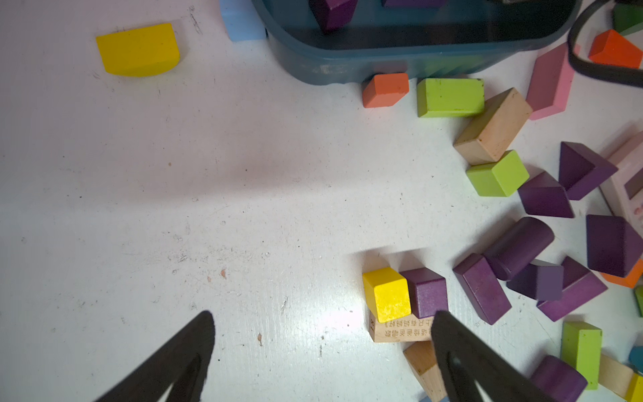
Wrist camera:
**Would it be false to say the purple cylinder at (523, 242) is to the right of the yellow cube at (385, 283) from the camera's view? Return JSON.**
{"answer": "no"}

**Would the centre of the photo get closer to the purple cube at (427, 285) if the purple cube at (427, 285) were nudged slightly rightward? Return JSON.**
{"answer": "no"}

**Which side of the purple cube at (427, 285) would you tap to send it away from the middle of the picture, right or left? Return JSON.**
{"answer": "left"}

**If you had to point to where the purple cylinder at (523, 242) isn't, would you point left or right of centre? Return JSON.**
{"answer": "left"}

